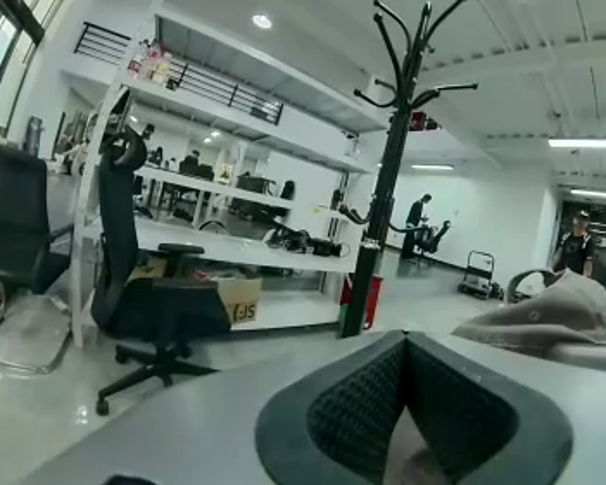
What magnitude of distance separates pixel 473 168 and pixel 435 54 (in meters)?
2.83

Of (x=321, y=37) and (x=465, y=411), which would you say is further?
(x=321, y=37)

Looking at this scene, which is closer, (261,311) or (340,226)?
(261,311)

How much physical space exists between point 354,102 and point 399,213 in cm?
390.0

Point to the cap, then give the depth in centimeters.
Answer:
(551, 314), 9.9 centimeters

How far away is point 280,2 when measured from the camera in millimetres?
1752

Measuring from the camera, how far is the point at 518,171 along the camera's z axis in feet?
11.09

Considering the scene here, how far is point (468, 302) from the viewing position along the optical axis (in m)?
3.34

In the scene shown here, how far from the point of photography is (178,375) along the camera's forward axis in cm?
134.2

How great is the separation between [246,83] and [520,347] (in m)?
2.28

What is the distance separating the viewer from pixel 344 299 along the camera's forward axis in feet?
7.74

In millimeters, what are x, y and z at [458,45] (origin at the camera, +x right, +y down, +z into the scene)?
(1318, -1854, 1700)

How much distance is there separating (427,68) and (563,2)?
164.1 cm

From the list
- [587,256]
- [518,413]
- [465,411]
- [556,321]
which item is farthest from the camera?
[587,256]

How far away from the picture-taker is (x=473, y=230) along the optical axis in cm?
403.8

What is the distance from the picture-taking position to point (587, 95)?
130.0 cm

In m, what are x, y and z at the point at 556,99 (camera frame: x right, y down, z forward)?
(2.594, -1.528, 1.612)

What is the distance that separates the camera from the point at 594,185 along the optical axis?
2.70 meters
